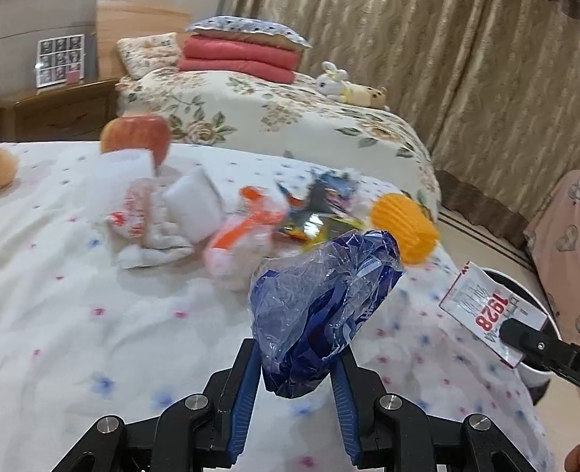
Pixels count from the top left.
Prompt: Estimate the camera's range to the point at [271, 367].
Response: Approximately 9.8 cm.

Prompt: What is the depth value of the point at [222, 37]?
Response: Roughly 117.9 cm.

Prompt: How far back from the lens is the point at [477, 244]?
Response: It's roughly 165.3 cm from the lens.

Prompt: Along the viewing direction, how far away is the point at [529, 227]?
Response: Around 168.9 cm.

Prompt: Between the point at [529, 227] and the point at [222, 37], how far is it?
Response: Roughly 227.4 cm in a straight line.

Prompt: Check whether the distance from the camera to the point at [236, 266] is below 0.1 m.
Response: No

